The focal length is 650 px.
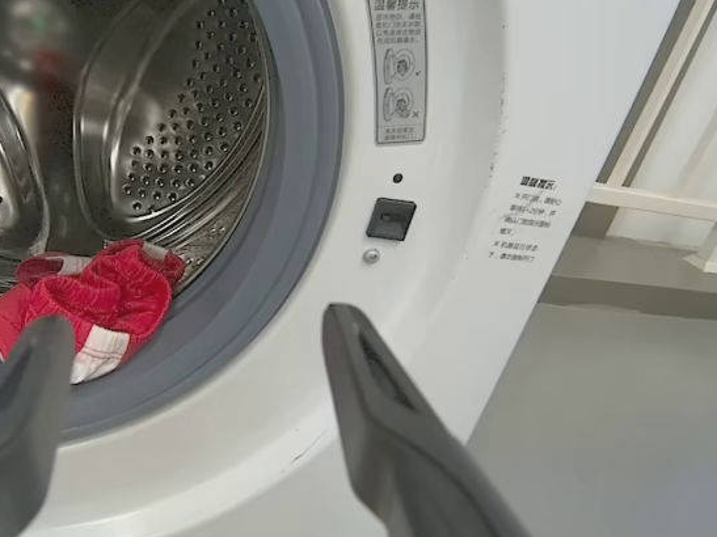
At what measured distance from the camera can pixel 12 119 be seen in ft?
1.639

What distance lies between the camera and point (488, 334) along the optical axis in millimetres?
354

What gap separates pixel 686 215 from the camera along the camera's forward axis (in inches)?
58.11

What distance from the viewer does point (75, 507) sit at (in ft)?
1.109

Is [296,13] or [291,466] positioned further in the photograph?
[291,466]

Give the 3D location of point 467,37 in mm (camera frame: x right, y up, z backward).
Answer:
(45, 97, -275)

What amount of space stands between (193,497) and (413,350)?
0.148 m

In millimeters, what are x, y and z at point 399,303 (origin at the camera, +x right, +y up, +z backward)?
(19, -18, -340)

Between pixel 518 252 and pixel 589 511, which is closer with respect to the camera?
pixel 518 252

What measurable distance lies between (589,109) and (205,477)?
0.270 meters

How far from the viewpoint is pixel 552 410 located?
1.014 m

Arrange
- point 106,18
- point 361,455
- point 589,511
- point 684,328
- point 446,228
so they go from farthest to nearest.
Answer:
point 684,328 → point 589,511 → point 106,18 → point 446,228 → point 361,455

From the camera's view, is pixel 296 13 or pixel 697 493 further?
pixel 697 493

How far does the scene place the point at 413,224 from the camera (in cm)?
32.0

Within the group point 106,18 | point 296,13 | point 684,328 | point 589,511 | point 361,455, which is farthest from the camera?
point 684,328

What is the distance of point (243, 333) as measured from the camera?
31.9cm

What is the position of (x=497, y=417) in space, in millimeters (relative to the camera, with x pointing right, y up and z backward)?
(181, -200, -945)

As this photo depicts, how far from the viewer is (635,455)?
987 millimetres

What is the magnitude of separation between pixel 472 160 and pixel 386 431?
0.239 m

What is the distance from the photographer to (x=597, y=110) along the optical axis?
30.4 centimetres

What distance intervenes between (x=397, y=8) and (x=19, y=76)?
37.5 centimetres

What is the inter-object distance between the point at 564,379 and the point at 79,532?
35.22 inches

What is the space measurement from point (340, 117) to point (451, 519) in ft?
0.748
